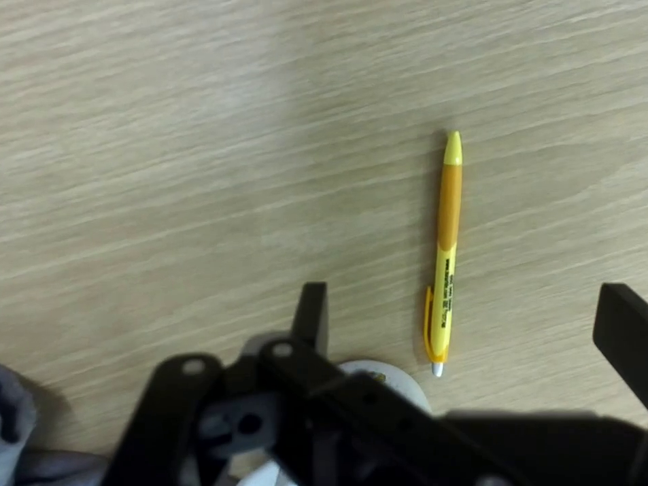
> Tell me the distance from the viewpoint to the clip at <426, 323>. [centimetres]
roughly 27.2 centimetres
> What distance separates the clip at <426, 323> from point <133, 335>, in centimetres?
roughly 16.0 centimetres
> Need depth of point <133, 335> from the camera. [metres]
roughly 0.282 metres
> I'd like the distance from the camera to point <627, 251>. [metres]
roughly 0.261 metres
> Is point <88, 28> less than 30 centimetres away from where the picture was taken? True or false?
true
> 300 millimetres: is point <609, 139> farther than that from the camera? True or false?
false
